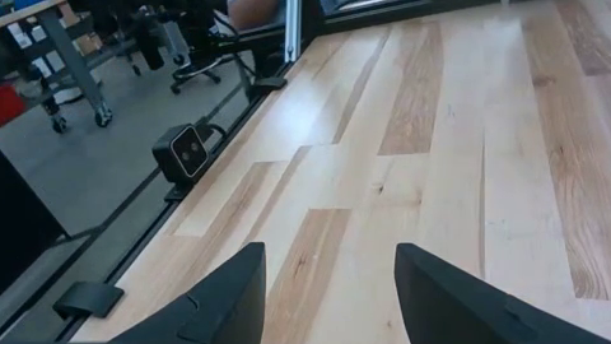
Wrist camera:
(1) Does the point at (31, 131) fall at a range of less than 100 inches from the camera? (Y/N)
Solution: N
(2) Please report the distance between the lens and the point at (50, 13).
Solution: About 117 inches from the camera.
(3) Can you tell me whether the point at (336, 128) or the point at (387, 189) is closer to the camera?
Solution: The point at (387, 189), by the look of it.
